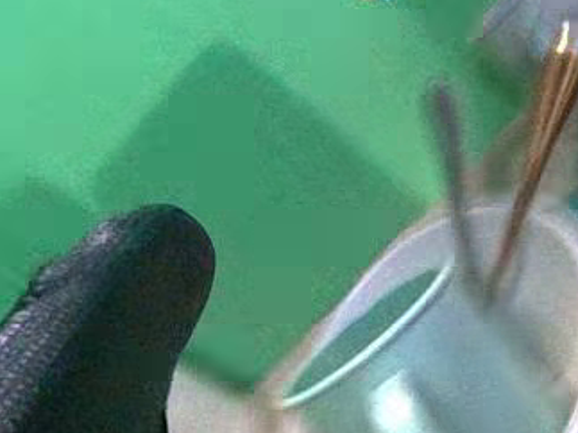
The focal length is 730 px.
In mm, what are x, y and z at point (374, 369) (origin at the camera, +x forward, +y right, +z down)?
(229, 27, 48)

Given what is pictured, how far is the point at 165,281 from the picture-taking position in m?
0.089

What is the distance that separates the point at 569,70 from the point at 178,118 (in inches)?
8.78

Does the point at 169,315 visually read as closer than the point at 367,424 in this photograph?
Yes

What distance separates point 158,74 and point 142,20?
0.030 meters

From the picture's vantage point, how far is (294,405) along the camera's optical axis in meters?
0.253

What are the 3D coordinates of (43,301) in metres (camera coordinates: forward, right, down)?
(0.074, -0.023, 0.008)

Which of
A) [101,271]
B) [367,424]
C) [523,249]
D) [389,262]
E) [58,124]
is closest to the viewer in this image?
[101,271]

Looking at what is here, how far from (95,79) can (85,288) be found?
34.5cm

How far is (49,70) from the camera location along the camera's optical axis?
39.6 cm

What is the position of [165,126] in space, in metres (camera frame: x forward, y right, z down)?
(0.416, -0.068, -0.051)

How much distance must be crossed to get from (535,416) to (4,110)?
0.309 m

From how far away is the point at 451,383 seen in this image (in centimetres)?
23.1

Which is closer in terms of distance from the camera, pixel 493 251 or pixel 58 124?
pixel 493 251

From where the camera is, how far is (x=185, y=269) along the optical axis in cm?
9.5

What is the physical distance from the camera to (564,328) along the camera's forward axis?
0.274 m

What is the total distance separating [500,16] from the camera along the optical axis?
354mm

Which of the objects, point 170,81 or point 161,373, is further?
point 170,81

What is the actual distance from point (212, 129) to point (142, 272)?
342 millimetres

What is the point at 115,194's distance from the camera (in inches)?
16.94

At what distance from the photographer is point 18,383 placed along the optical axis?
6.5 cm

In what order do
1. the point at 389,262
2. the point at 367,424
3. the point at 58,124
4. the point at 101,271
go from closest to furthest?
the point at 101,271 → the point at 367,424 → the point at 389,262 → the point at 58,124

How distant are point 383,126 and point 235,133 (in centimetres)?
8.7
